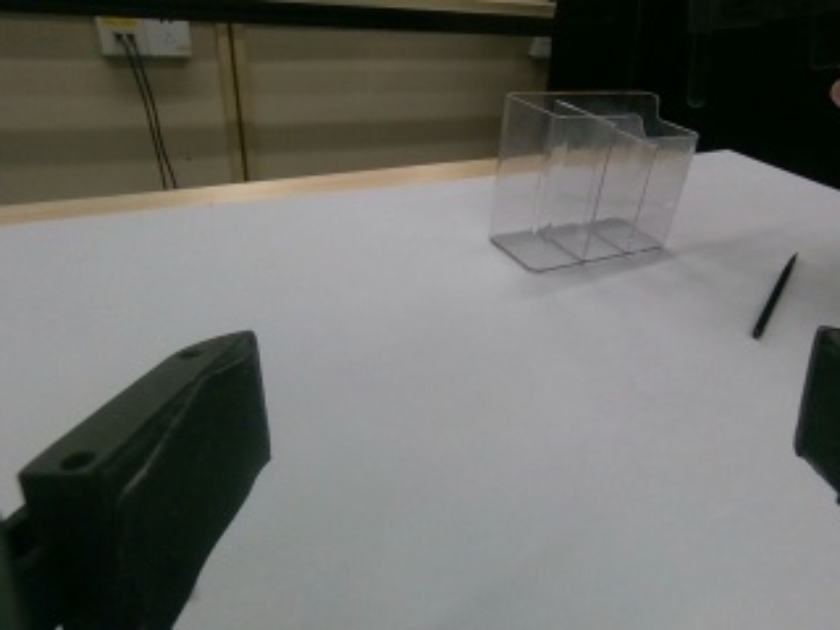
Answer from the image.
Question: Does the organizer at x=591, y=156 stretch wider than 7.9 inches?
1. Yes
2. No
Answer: 2.

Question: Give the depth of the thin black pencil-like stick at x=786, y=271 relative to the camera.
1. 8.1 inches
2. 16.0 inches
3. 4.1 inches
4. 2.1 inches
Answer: 2.

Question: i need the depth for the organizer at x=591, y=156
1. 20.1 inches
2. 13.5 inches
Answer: 2.

